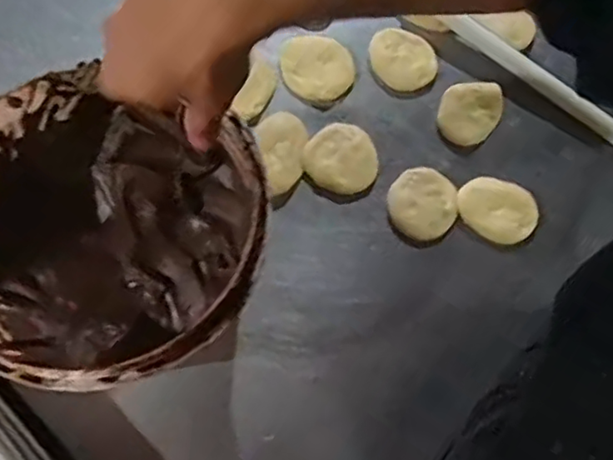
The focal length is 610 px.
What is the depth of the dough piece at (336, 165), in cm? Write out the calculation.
Endpoints: (302, 160), (378, 160)
True size ≈ 7.8 cm
Apparent size = 378 − 302 = 76 px
Distance from the camera = focal length × true size ÷ apparent size = 610 × 7.8 ÷ 76 = 62.6 cm
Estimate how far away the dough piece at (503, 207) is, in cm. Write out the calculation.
Endpoints: (457, 210), (539, 210)
True size ≈ 8.3 cm
Apparent size = 539 − 457 = 82 px
Distance from the camera = focal length × true size ÷ apparent size = 610 × 8.3 ÷ 82 = 61.7 cm
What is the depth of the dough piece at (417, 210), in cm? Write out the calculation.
Endpoints: (423, 166), (423, 244)
True size ≈ 7.9 cm
Apparent size = 244 − 166 = 78 px
Distance from the camera = focal length × true size ÷ apparent size = 610 × 7.9 ÷ 78 = 61.8 cm
